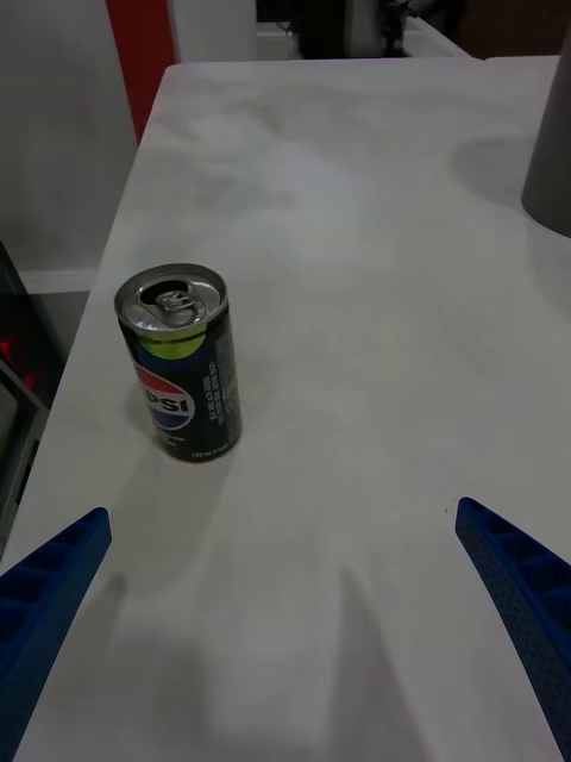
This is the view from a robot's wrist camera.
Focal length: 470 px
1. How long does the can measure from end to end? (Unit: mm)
110 mm.
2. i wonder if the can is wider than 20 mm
Yep.
